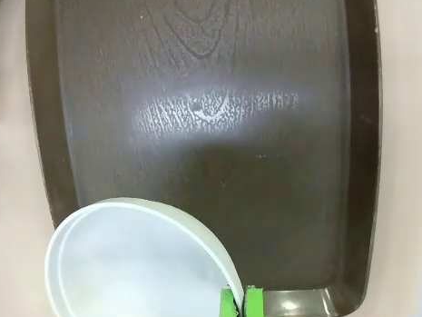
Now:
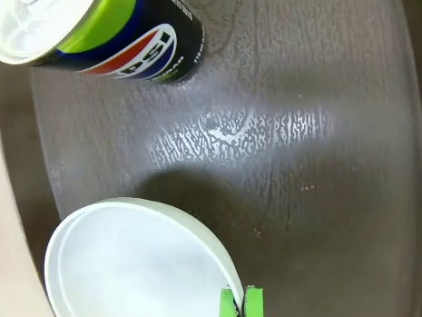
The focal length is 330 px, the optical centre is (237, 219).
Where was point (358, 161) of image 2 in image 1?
[299, 141]
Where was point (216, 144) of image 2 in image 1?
[198, 121]
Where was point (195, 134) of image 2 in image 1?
[184, 113]
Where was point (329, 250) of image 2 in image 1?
[274, 204]
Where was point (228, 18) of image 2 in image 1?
[216, 31]
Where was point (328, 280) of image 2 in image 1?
[272, 227]
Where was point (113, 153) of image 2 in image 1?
[122, 121]
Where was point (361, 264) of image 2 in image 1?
[298, 217]
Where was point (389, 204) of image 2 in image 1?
[320, 175]
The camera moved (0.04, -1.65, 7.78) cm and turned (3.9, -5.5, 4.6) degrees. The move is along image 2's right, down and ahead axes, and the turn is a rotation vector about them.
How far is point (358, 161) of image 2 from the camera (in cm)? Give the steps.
Match in image 1: (299, 141)
Lens distortion: too large to triangulate
Estimated depth ≈ 18.1 cm
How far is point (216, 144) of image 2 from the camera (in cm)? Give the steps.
Match in image 1: (198, 121)
Lens distortion: small
Without the rotation = (198, 121) rotated by (-3.9, 5.5, -4.6) degrees = (224, 148)
Parallax in x = 224 - 216 = 8 px, too small to triangulate
Estimated depth ≈ 18.8 cm
